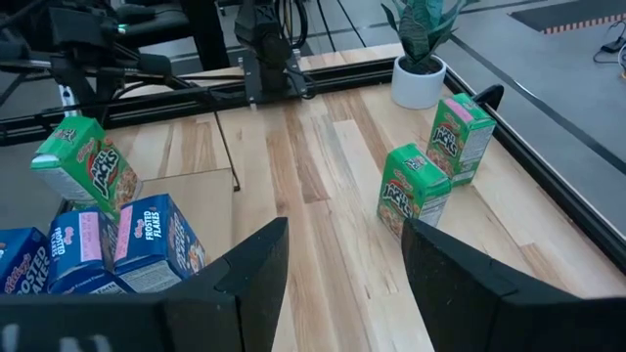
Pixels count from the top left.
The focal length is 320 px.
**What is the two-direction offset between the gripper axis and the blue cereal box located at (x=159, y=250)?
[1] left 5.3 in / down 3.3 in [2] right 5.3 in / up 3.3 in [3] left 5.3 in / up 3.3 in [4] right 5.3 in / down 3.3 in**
1

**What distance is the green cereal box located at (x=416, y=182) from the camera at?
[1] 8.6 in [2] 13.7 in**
2

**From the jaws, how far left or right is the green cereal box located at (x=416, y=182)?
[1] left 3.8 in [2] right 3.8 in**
2

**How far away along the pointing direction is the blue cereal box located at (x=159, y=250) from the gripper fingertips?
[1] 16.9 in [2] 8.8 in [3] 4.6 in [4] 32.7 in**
3

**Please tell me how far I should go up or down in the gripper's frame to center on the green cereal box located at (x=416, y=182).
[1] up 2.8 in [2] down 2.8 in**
2

